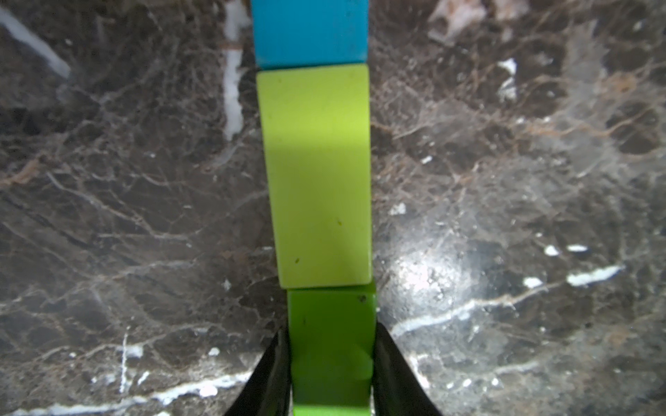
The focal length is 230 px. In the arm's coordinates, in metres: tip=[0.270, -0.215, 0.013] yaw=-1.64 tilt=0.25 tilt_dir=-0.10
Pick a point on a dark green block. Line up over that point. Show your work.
Dark green block: pixel (331, 345)
Where the gripper would land: (327, 333)
Error right in the picture ≈ 0.000 m
Error up in the picture ≈ 0.008 m, after correcting for the viewing angle (in raw pixels, the point is below the landing spot)
Picture right, in the arm's axes = (cos(yaw), sin(yaw)) = (cos(-1.64), sin(-1.64)) = (-0.069, -0.998)
Picture up, in the arm's axes = (-sin(yaw), cos(yaw)) = (0.998, -0.069)
Move = error right × picture right + error up × picture up = 0.000 × (-0.069, -0.998) + 0.008 × (0.998, -0.069) = (0.008, -0.001) m
New position = tip + move = (0.270, -0.215) + (0.008, -0.001) = (0.278, -0.216) m
Length of the move = √(0.008² + (-0.001)²) = 0.008 m
Lined up to begin with (within 0.02 m)? 0.008 < 0.02, so yes
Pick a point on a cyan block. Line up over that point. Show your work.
Cyan block: pixel (309, 32)
Where the gripper would land: (327, 333)
Error right in the picture ≈ -0.005 m
Error up in the picture ≈ 0.096 m
Picture right, in the arm's axes = (cos(yaw), sin(yaw)) = (cos(-1.64), sin(-1.64)) = (-0.069, -0.998)
Picture up, in the arm's axes = (-sin(yaw), cos(yaw)) = (0.998, -0.069)
Move = error right × picture right + error up × picture up = -0.005 × (-0.069, -0.998) + 0.096 × (0.998, -0.069) = (0.096, -0.002) m
New position = tip + move = (0.270, -0.215) + (0.096, -0.002) = (0.366, -0.217) m
Length of the move = √(0.096² + (-0.002)²) = 0.096 m
Lined up to begin with (within 0.02 m)? 0.096 ≥ 0.02, so no
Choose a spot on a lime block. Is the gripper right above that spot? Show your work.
Lime block: pixel (317, 172)
Where the gripper would land: (327, 333)
Error right in the picture ≈ -0.003 m
Error up in the picture ≈ 0.063 m
Picture right, in the arm's axes = (cos(yaw), sin(yaw)) = (cos(-1.64), sin(-1.64)) = (-0.069, -0.998)
Picture up, in the arm's axes = (-sin(yaw), cos(yaw)) = (0.998, -0.069)
Move = error right × picture right + error up × picture up = -0.003 × (-0.069, -0.998) + 0.063 × (0.998, -0.069) = (0.063, -0.001) m
New position = tip + move = (0.270, -0.215) + (0.063, -0.001) = (0.333, -0.216) m
Length of the move = √(0.063² + (-0.001)²) = 0.063 m
Lined up (within 0.02 m)? 0.063 ≥ 0.02, so no
